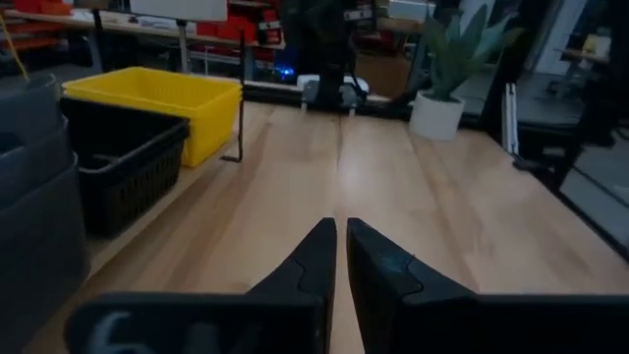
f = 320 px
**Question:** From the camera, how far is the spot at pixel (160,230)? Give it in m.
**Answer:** 0.331 meters

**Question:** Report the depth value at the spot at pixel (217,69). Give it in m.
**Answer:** 3.419 meters

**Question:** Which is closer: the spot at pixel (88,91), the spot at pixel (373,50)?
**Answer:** the spot at pixel (88,91)

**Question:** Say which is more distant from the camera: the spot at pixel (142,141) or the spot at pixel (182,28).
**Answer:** the spot at pixel (182,28)

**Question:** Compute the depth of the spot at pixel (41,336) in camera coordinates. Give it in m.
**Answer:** 0.220 meters

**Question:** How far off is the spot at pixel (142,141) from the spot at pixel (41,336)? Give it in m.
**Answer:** 0.174 meters

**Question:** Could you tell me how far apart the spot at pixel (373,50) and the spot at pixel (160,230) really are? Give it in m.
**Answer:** 2.672 meters

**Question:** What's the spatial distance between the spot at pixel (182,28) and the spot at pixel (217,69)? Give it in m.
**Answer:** 3.093 meters

